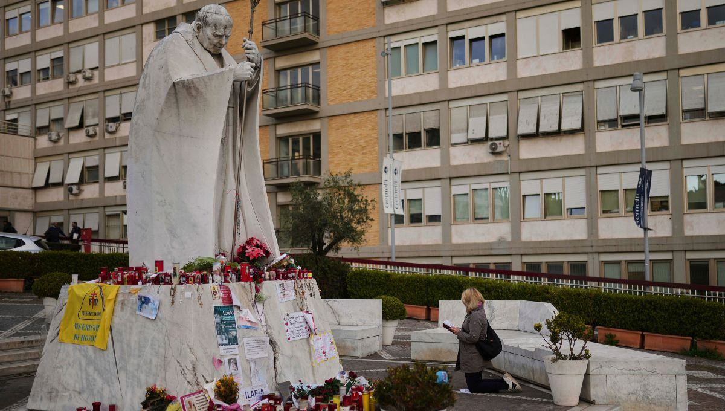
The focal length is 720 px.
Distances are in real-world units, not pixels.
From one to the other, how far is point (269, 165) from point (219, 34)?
2694 cm

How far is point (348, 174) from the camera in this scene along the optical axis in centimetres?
2800

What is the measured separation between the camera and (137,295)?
7742 millimetres

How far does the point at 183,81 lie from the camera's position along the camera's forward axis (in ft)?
27.8

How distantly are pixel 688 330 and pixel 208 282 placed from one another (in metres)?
13.1

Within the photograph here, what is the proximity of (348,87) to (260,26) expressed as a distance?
257 inches

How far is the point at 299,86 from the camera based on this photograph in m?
34.5

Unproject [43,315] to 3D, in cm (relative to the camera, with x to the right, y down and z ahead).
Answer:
(-815, 282, 1852)

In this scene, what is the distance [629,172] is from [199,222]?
2202 centimetres

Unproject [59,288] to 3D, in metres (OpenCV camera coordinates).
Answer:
(-6.73, 1.85, 16.08)

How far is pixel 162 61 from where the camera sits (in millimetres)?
8531

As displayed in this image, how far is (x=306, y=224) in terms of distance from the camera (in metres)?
25.5

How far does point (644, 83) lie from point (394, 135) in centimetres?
1060

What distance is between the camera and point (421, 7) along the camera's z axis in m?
31.8

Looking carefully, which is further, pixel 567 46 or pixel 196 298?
pixel 567 46

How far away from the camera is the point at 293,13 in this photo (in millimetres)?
36094

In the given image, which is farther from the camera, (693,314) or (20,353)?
(693,314)

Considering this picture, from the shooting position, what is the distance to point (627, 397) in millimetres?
8555

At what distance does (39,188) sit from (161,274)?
3955 centimetres

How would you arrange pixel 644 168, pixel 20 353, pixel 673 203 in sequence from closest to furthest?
1. pixel 20 353
2. pixel 644 168
3. pixel 673 203

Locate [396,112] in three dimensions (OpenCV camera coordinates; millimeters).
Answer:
(1526, -4145, 32344)

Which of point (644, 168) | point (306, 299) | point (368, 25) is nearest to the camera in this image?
point (306, 299)

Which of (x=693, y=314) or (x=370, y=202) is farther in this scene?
(x=370, y=202)
